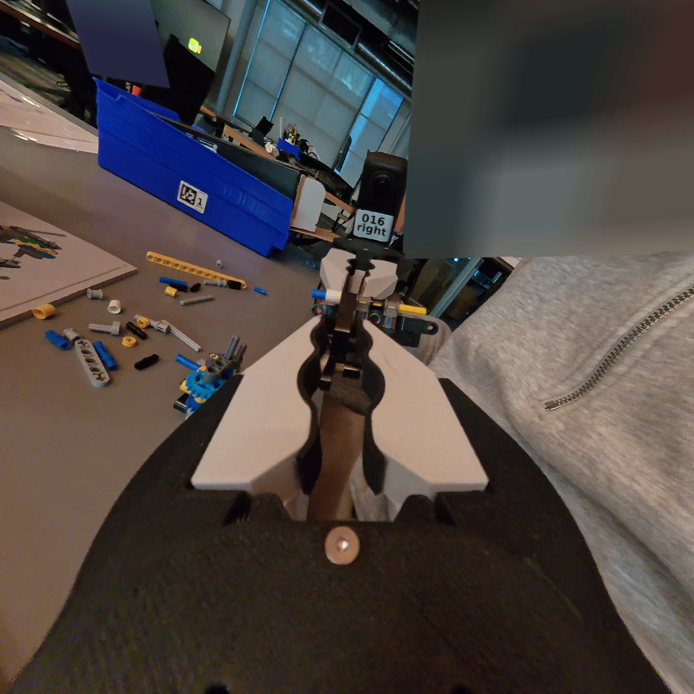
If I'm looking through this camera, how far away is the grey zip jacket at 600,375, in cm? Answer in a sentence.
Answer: The grey zip jacket at 600,375 lies at roughly 16 cm from the camera.
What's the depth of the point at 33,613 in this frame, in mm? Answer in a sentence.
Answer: Along the camera's viewing axis, the point at 33,613 is 97 mm out.
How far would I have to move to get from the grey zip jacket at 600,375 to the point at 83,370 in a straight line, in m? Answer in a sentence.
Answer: The distance separating the grey zip jacket at 600,375 and the point at 83,370 is roughly 0.30 m.
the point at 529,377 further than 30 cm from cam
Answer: nope
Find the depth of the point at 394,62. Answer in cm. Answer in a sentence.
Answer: The point at 394,62 appears at a camera distance of 465 cm.
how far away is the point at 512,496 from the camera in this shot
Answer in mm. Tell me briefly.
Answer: The depth of the point at 512,496 is 62 mm.
